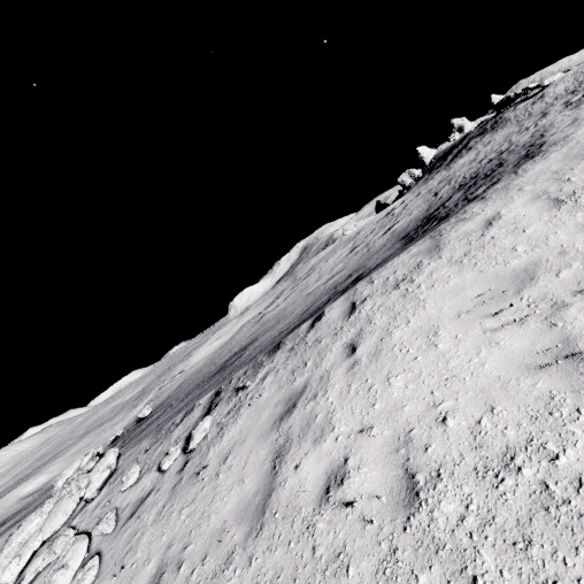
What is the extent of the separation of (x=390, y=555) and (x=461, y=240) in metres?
5.88

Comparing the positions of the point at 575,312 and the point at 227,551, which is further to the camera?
the point at 227,551

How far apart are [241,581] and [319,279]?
17556 mm

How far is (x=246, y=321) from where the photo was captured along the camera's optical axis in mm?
25182

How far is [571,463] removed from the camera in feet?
9.57

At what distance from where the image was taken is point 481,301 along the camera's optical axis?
5.36 m

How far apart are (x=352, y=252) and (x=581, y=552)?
20.2 meters

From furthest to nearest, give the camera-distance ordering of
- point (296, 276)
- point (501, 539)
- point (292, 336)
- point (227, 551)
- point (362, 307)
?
point (296, 276)
point (292, 336)
point (362, 307)
point (227, 551)
point (501, 539)

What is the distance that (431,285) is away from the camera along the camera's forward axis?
6483 mm

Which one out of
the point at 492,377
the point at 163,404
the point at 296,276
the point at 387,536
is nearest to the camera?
the point at 387,536

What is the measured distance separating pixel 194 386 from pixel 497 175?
12.9m

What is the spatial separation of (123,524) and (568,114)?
786 inches

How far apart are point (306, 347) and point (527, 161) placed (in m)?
8.75

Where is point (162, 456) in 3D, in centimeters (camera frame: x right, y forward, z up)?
(-293, 827, -378)

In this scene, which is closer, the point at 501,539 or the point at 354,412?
the point at 501,539

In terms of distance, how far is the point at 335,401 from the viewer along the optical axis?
5.47 meters

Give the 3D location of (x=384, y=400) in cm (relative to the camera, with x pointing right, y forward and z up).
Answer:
(123, 478, -146)

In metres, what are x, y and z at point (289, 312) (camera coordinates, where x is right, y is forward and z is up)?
(-0.11, 16.13, -0.95)

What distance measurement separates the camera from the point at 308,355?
7.18 metres

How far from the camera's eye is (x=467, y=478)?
329 centimetres

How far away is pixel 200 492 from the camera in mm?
6032

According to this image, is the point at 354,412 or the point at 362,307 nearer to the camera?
the point at 354,412

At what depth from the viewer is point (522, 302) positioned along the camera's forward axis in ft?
15.9
